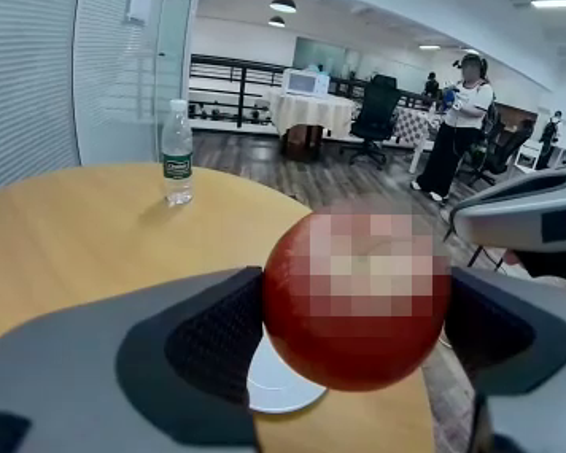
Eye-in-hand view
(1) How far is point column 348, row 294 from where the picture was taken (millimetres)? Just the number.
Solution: 69
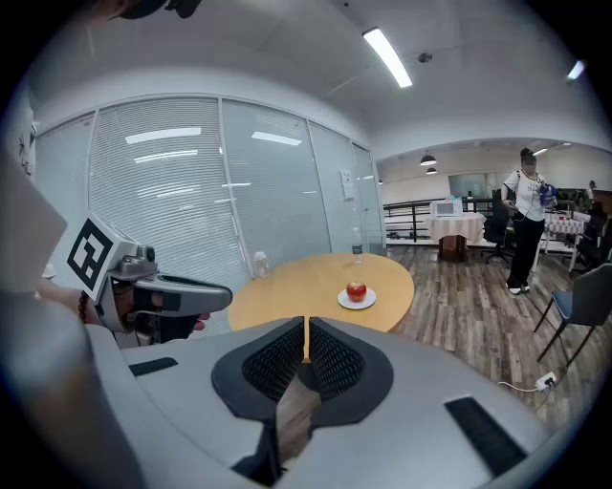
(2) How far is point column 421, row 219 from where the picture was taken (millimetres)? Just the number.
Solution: 2817
